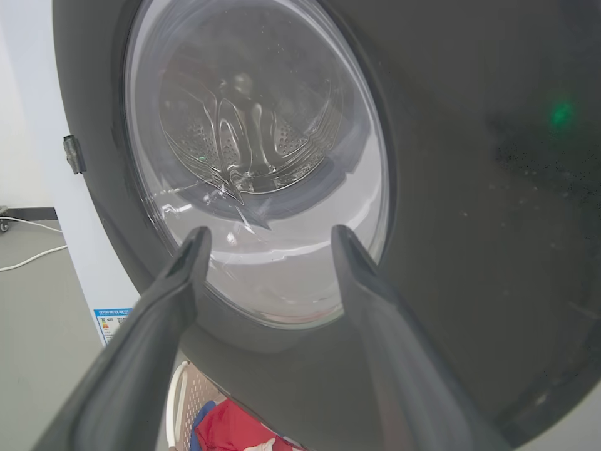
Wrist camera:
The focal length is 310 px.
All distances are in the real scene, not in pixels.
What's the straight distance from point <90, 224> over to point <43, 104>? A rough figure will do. About 18 cm
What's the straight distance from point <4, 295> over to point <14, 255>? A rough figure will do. About 18 cm
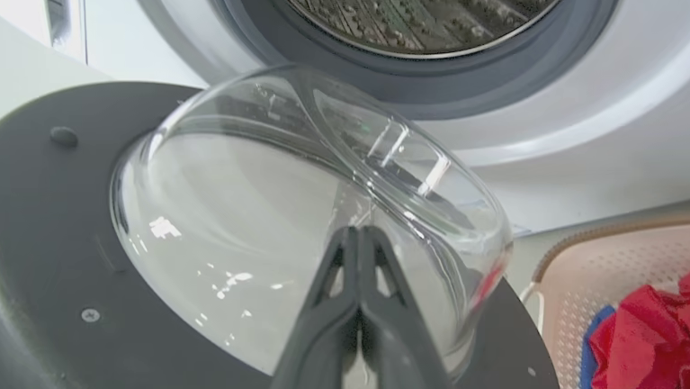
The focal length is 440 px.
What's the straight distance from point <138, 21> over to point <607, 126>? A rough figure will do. About 47 cm
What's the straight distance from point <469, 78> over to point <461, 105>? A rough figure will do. About 3 cm
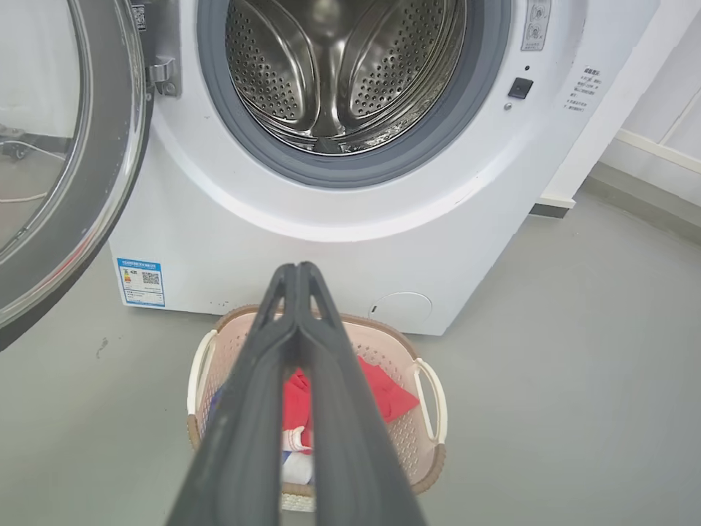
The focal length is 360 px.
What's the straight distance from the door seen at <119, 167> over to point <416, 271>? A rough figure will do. About 46 cm
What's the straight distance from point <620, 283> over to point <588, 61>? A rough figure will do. About 91 cm
